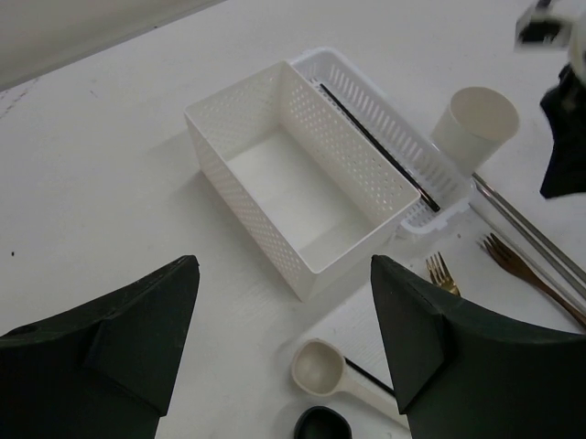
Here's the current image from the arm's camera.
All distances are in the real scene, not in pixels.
distance from the spot at pixel 244,422 to the spot at pixel 423,249 is roughly 25 cm
Comparing how far the spot at pixel 133,45 and the spot at pixel 423,249 are from the camera, the farther is the spot at pixel 133,45.
In camera coordinates, the spot at pixel 443,275 has a depth of 38 cm.
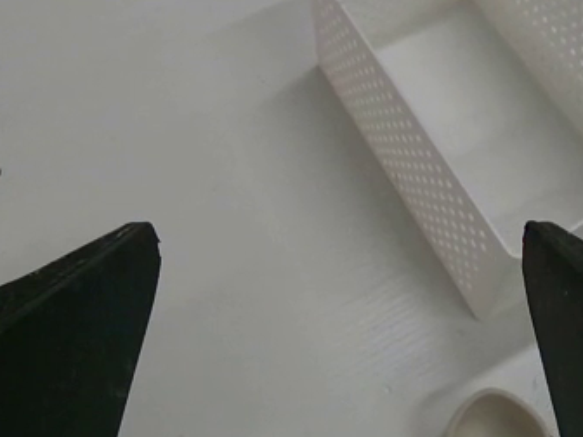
distance from the spot at pixel 45,245 to the spot at pixel 28,89 is roughly 11 cm
Comparing how far the spot at pixel 212,56 and the spot at pixel 450,321 are from the camera, the farther is the spot at pixel 212,56.
In camera coordinates, the spot at pixel 347,65 has a depth of 37 cm.
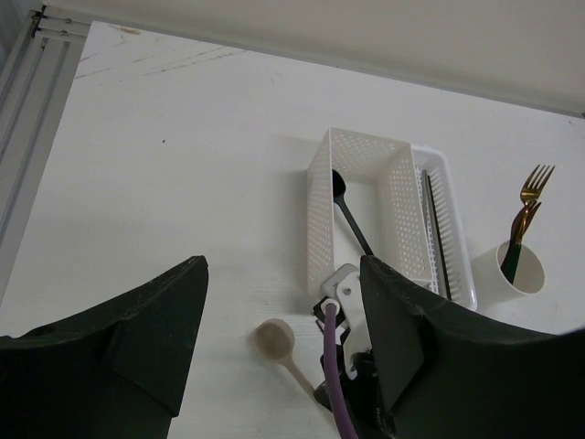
distance from the spot at pixel 340,121 to the spot at pixel 482,355 is roughly 59 cm
Comparing how far the spot at pixel 230,392 and the spot at pixel 340,121 are from the camera, the farther is the spot at pixel 340,121.
In camera coordinates, the spot at pixel 36,241 has a depth of 40 cm.
